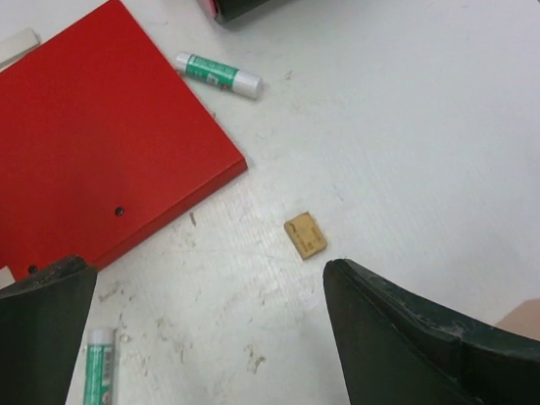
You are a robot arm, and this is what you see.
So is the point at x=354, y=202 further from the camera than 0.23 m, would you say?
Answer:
yes
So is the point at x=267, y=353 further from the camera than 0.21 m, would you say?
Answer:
yes
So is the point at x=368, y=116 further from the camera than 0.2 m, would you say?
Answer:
yes
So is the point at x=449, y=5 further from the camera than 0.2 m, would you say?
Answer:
yes
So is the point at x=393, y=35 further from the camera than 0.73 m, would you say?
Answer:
no
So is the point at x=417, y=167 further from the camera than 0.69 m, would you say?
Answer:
no
